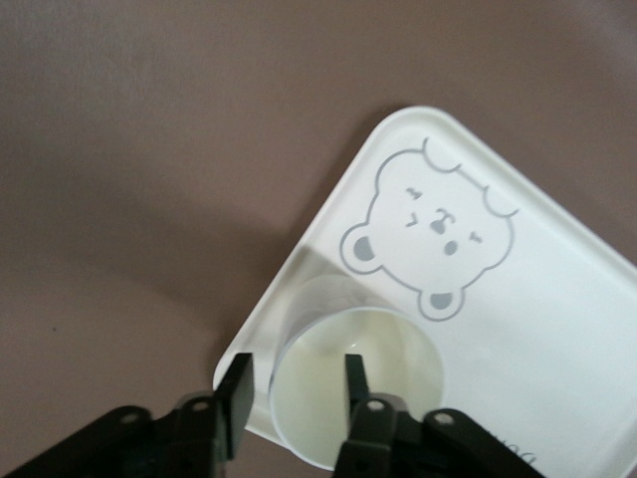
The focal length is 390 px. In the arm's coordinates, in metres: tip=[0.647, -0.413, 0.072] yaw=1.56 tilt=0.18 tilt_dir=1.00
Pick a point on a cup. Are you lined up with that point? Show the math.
Cup: pixel (383, 336)
Going straight down, the gripper lands at: (293, 367)
Offset right in the picture ≈ 0.054 m
Offset up in the picture ≈ -0.002 m
Picture right, in the arm's axes = (cos(yaw), sin(yaw)) = (cos(1.56), sin(1.56)) = (0.011, 1.000)
Picture up, in the arm's axes = (-sin(yaw), cos(yaw)) = (-1.000, 0.011)
Move = offset right × picture right + offset up × picture up = 0.054 × (0.011, 1.000) + (-0.002) × (-1.000, 0.011) = (0.003, 0.054) m
Target = tip + move = (0.647, -0.413) + (0.003, 0.054) = (0.650, -0.359) m
Distance to move = √(0.003² + 0.054²) = 0.054 m
Lined up (within 0.02 m)? 0.054 ≥ 0.02, so no
